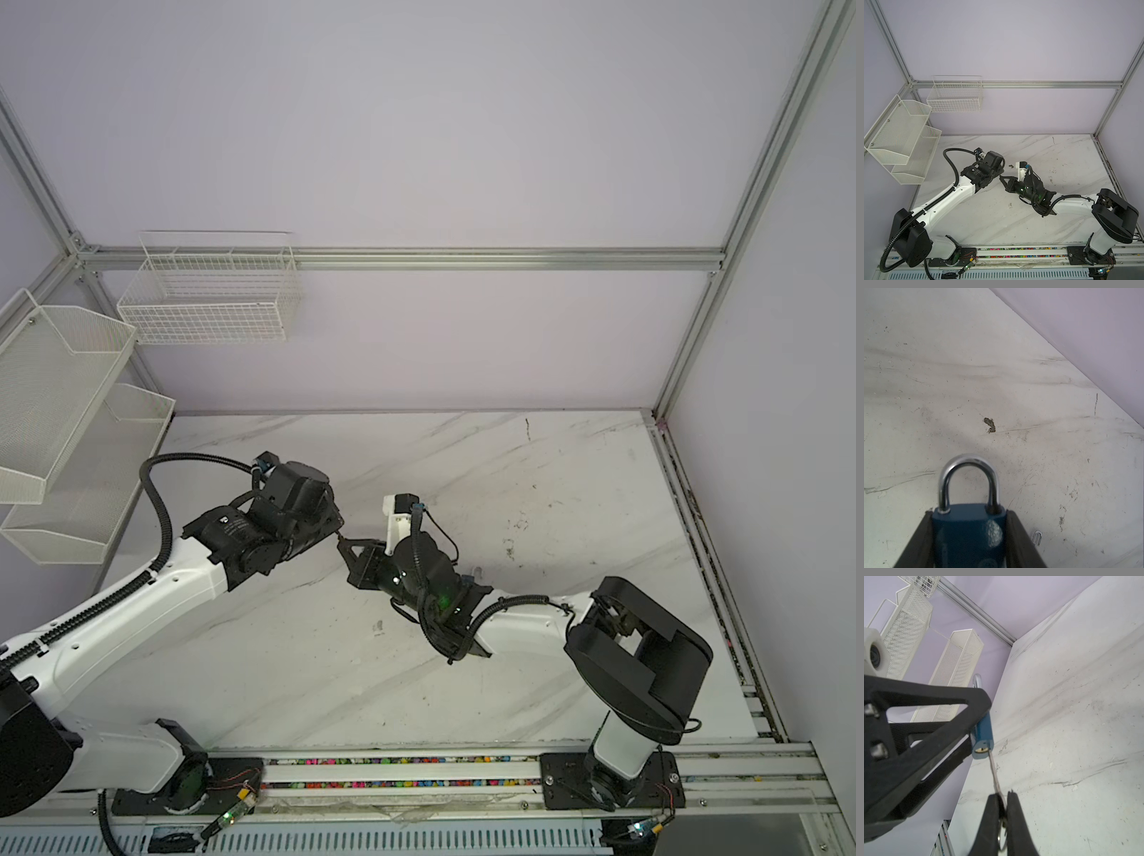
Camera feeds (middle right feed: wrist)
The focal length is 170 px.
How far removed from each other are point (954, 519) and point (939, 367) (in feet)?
0.886

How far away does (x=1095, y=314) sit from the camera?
0.431m

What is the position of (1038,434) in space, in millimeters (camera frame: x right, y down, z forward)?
(70, 12, 407)

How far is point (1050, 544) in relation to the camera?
37.9 cm

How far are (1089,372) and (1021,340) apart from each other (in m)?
0.260

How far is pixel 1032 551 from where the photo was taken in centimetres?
6.8

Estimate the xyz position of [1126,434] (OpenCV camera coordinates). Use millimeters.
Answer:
(379, 20, 641)

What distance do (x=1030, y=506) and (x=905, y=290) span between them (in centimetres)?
43.9

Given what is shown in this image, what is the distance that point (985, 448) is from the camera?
321 millimetres

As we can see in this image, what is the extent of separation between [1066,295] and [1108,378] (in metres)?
0.282

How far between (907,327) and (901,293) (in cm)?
5.8

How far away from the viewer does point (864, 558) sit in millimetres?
192

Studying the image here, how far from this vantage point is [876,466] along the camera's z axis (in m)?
0.212

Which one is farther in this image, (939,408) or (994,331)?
(994,331)

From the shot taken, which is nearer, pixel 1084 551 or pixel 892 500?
pixel 892 500

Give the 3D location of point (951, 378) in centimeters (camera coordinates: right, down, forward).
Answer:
(-9.5, -8.4, 30.0)

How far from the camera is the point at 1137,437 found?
68.5 centimetres

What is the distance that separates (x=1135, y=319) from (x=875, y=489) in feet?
1.897

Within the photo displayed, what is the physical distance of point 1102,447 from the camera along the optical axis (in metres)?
0.550

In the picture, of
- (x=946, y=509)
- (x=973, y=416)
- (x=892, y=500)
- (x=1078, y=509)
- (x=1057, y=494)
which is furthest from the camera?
(x=1078, y=509)

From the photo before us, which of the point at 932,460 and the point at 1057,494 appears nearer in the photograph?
the point at 932,460

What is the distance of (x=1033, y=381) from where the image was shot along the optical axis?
0.425 metres

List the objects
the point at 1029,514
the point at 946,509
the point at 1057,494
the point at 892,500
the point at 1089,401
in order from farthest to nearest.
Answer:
the point at 1089,401 > the point at 1057,494 > the point at 1029,514 > the point at 892,500 > the point at 946,509
